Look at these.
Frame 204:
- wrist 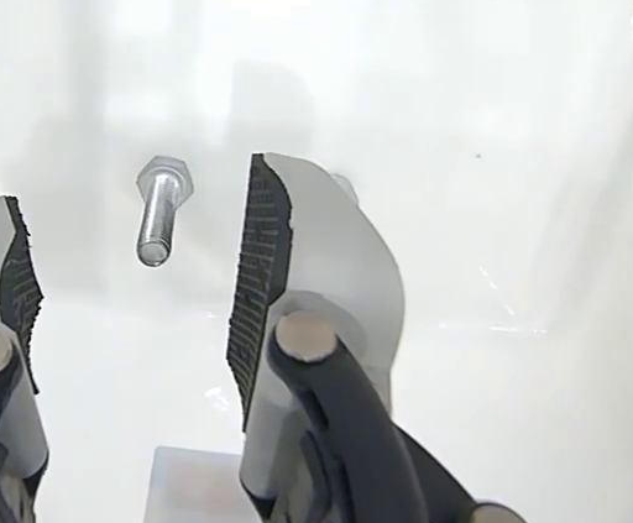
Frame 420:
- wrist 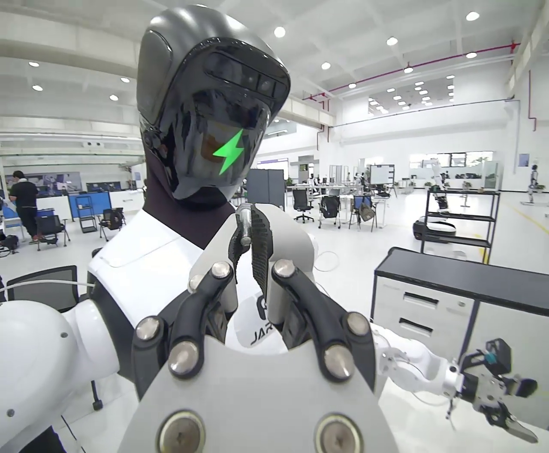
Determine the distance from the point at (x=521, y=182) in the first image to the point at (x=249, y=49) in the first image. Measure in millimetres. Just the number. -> 84
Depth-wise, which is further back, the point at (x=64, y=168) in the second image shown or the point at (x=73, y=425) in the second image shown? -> point at (x=64, y=168) in the second image shown
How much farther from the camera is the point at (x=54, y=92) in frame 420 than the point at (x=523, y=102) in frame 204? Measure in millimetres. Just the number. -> 3968
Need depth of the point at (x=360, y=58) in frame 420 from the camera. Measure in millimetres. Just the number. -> 4687
